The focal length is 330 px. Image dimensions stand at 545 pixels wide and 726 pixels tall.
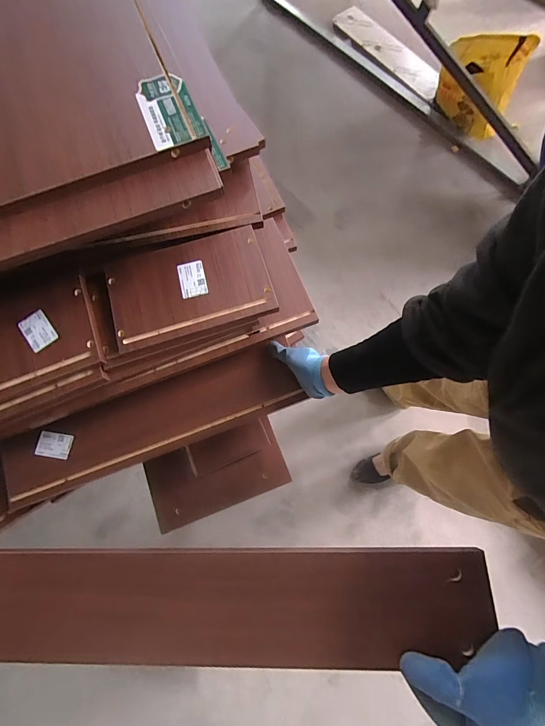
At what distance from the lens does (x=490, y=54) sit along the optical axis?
1649 millimetres

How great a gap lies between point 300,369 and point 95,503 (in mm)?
1128

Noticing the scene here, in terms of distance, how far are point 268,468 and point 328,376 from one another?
300 mm

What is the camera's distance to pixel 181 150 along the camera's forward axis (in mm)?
442

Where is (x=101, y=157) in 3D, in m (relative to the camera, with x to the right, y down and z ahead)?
(-0.222, -0.267, 0.430)

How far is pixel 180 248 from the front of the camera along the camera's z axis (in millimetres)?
541

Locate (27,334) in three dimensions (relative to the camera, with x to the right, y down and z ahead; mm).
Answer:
(-378, -45, 510)

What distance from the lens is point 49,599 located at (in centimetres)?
34.3

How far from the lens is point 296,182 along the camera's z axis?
5.279 feet

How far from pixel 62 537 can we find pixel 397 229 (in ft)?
6.023

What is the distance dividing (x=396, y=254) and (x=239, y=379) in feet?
3.921

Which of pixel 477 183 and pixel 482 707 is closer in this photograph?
pixel 482 707

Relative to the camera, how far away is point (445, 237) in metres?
1.526

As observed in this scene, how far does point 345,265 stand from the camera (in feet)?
4.819

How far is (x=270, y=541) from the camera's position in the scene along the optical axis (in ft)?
3.804

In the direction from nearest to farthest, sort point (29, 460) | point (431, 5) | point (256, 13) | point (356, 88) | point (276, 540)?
point (29, 460) < point (276, 540) < point (431, 5) < point (356, 88) < point (256, 13)

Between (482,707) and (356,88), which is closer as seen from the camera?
(482,707)

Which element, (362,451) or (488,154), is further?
(488,154)

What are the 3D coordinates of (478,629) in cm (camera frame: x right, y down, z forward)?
(19.3, 25.0, 31.0)

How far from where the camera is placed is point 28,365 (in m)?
0.496

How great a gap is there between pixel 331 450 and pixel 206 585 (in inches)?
38.17

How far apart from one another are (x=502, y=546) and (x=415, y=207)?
4.746 feet

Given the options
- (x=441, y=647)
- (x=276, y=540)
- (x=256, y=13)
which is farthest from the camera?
(x=256, y=13)
